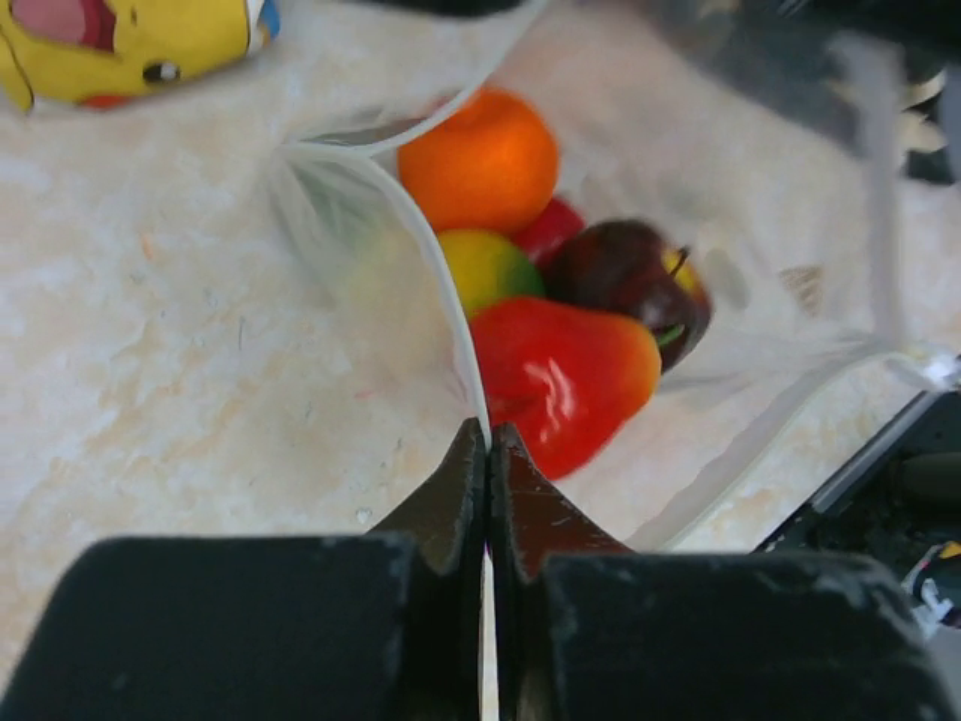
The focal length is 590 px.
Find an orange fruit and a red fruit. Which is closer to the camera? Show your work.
Orange fruit: pixel (482, 171), depth ≈ 25.2 cm
Red fruit: pixel (568, 371), depth ≈ 18.2 cm
Depths: 18.2 < 25.2
Closer: red fruit
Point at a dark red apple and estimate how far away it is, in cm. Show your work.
Pixel: (619, 266)
Opposite edges: (568, 241), (706, 327)
Size in the image = √((706 - 568)² + (327 - 241)²) = 163 px
Real size ≈ 6.9 cm
Distance from the camera = focal length · real size / size in the image = 590 · 6.9 / 163 = 25.0 cm
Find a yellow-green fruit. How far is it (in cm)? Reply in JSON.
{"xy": [491, 271], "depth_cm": 24.8}
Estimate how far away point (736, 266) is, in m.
0.434
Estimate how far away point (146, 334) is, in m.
0.306
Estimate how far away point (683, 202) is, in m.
0.431
